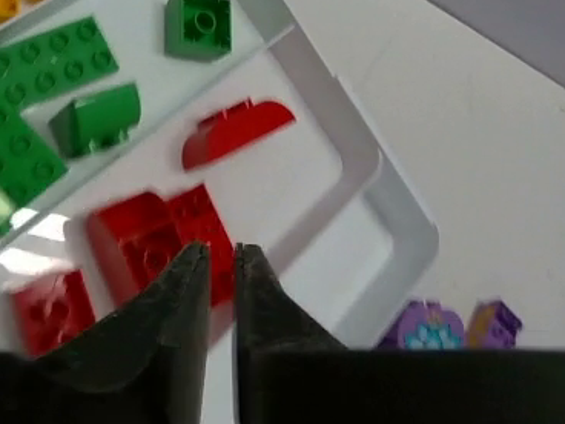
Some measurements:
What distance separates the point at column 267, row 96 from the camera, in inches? Roughly 14.8 inches from the viewpoint.
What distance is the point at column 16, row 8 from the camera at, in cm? It's 27.1 centimetres away.
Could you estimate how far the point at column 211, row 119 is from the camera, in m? The camera is 0.334 metres from the point at column 211, row 119.
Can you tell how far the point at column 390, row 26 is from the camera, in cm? Around 45.0 centimetres.
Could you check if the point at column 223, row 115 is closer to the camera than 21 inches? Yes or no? yes
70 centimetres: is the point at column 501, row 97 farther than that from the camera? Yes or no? no
